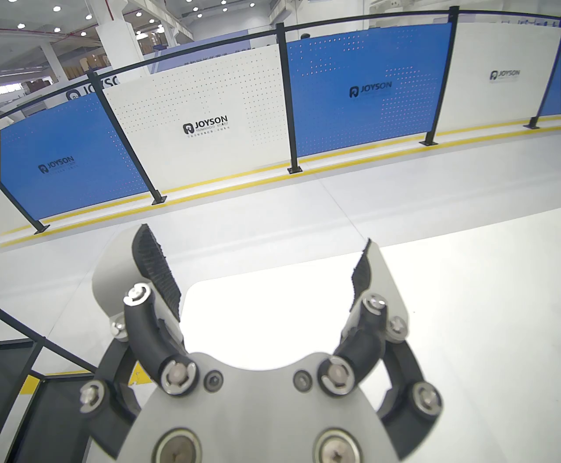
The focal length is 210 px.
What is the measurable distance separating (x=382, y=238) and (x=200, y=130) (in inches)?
66.93

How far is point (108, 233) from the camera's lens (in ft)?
6.101

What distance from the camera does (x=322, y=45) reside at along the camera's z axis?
5.010 feet

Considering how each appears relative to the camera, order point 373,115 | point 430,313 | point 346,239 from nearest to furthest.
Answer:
point 430,313 → point 346,239 → point 373,115

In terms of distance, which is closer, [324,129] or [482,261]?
[482,261]

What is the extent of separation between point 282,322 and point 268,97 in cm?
187.3

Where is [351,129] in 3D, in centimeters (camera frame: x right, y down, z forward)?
(81.9, -99.9, 196.0)

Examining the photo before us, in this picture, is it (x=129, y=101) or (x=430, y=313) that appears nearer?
(x=430, y=313)

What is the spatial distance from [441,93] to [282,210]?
1885 millimetres

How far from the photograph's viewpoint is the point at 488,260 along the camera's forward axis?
38.6 cm

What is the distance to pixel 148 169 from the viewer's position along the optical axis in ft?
6.628

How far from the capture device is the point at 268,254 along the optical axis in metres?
1.382

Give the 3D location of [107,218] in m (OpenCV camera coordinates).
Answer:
(-1.609, -0.162, 2.075)

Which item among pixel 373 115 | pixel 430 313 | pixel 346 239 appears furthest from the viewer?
pixel 373 115

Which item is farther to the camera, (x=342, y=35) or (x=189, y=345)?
(x=342, y=35)

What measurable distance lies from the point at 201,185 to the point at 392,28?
209.8 centimetres

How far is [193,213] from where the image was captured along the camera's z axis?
1.909m

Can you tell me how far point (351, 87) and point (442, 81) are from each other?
877mm

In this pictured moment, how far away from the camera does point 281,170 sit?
83.35 inches

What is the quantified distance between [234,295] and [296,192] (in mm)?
1513

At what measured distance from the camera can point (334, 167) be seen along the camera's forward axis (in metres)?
2.000

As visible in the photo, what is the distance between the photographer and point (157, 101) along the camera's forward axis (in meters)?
1.644

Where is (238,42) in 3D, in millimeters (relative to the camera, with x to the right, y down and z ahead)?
(-197, -1396, 1456)
